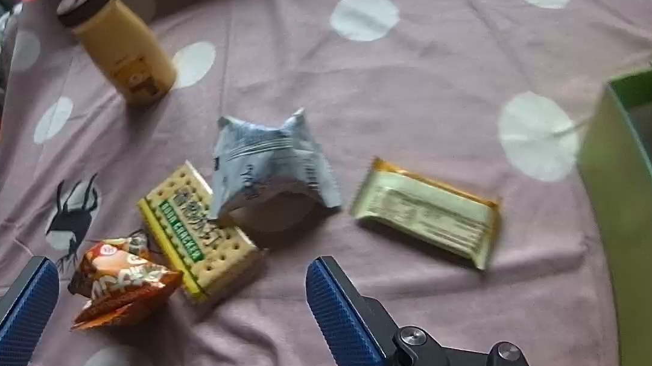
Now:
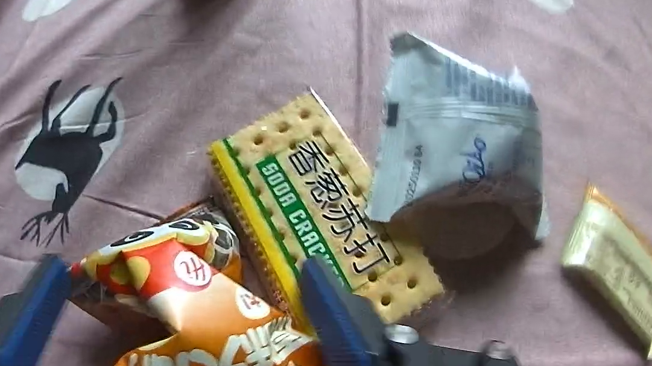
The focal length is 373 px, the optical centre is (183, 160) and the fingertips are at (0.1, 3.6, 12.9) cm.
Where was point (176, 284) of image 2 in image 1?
[99, 256]
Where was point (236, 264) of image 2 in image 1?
[145, 253]
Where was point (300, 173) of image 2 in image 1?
[179, 204]
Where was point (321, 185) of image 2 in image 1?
[188, 208]
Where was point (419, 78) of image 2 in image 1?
[227, 140]
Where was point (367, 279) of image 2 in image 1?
[211, 249]
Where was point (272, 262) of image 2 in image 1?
[167, 250]
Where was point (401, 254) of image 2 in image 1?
[229, 233]
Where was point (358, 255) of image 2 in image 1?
[206, 238]
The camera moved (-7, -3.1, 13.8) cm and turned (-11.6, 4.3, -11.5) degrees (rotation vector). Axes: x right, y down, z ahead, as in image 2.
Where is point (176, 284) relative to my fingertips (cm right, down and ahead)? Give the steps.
Same point in image 1: (99, 256)
Lens distortion: small
With the camera's turn undone = (99, 256) rotated by (11.6, -4.3, 11.5) degrees = (62, 159)
Disparity in y = 159 - 284 = -125 px
Pixels from centre = 159 - 160 = -1 px
Depth = (focal length * move down - pixels from centre * move ahead) / disparity = (373 * (-3.1) - (-1) * 13.8) / (-125) = (-1156.3 - (-13.8)) / (-125) = -1142.5 / (-125) = 9.1 cm
Right of the camera = (x - centre x) * depth / focal length = (176 - 183) * 9.1 / 373 = -0.2 cm
Down from the camera = (y - centre y) * depth / focal length = (284 - 160) * 9.1 / 373 = 3.0 cm
From the fingertips = (right, down, depth) - fingertips = (-0.2, 3.0, 9.1) - (0.1, 3.6, 12.9) = (-0.3, -0.6, -3.8) cm
Is that point where the fingertips would close? maybe
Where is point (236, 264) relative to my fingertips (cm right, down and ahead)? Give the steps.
Same point in image 1: (145, 253)
Lens distortion: small
With the camera's turn undone = (145, 253) rotated by (11.6, -4.3, 11.5) degrees = (108, 165)
Disparity in x = 108 - 236 = -128 px
Pixels from centre = 108 - 183 = -75 px
Depth = (focal length * move right - pixels from centre * move ahead) / disparity = (373 * (-7) - (-75) * 13.8) / (-128) = (-2611 - (-1035)) / (-128) = -1576 / (-128) = 12.3 cm
Right of the camera ≈ 1.8 cm
Down from the camera ≈ 3.6 cm
From the fingertips = (right, down, depth) - fingertips = (1.8, 3.6, 12.3) - (0.1, 3.6, 12.9) = (1.7, 0.0, -0.6) cm
Is that point where the fingertips would close? yes
